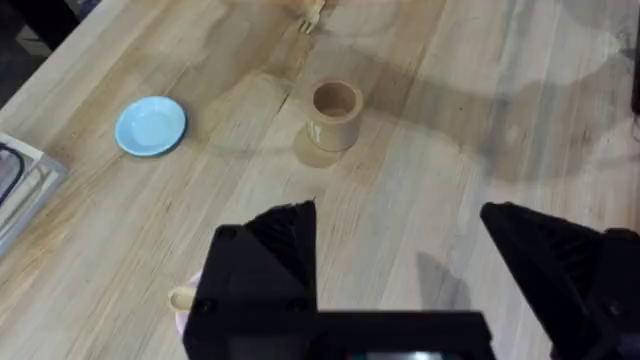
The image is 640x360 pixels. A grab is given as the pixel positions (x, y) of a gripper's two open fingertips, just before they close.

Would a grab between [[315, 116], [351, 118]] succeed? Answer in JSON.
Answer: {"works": false, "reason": "too_narrow"}

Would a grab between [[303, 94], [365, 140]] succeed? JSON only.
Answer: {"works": true}

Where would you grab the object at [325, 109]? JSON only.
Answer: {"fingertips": [[297, 116], [369, 118]]}

